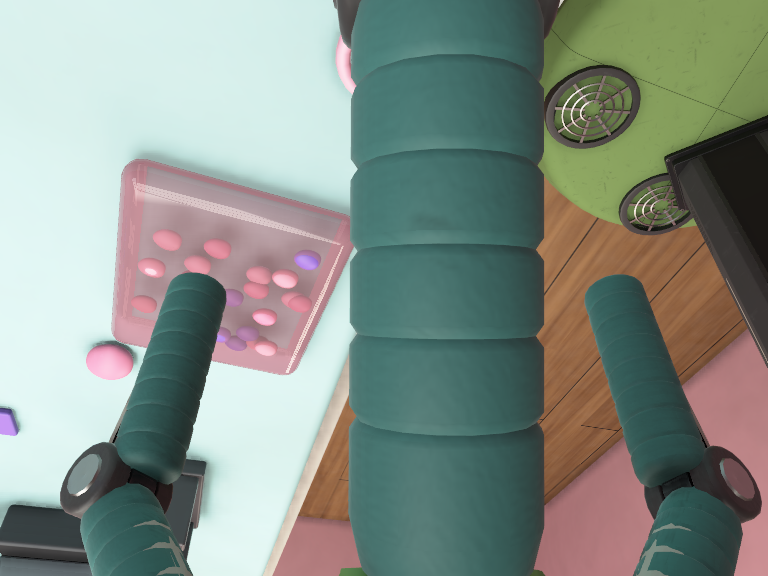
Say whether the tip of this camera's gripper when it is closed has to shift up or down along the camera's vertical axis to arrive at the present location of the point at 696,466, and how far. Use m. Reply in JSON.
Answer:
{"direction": "down", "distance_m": 0.053}

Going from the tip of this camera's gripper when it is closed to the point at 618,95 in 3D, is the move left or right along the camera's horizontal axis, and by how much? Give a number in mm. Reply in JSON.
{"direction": "right", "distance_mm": 336}

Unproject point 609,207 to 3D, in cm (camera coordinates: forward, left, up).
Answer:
(106.4, -38.8, 13.8)

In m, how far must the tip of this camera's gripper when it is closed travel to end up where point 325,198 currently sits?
0.278

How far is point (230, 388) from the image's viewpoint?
57.1cm

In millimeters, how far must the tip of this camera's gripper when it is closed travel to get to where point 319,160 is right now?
260

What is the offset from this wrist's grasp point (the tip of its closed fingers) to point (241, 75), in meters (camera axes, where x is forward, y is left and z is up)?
(0.208, 0.083, 0.096)

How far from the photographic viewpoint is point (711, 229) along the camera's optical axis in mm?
888

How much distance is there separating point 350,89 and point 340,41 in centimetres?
2.7

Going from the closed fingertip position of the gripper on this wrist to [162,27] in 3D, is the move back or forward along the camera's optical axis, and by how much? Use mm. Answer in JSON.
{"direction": "forward", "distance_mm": 188}

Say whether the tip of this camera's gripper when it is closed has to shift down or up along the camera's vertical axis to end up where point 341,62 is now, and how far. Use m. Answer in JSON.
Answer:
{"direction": "up", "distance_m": 0.098}

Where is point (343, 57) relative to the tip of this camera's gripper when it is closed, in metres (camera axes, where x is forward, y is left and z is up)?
(0.192, 0.026, 0.100)

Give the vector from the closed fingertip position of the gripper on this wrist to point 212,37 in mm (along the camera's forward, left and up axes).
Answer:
(192, 94, 110)

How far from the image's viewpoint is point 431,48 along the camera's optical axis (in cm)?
3.9

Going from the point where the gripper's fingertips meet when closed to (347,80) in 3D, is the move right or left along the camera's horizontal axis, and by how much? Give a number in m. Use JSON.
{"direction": "left", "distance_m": 0.025}

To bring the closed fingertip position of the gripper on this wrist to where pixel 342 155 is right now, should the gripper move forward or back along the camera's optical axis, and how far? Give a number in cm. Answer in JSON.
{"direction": "forward", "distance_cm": 24.7}

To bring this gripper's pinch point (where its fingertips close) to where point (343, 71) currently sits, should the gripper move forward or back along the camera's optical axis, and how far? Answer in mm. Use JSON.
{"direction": "forward", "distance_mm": 197}

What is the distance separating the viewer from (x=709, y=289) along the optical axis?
1.576m
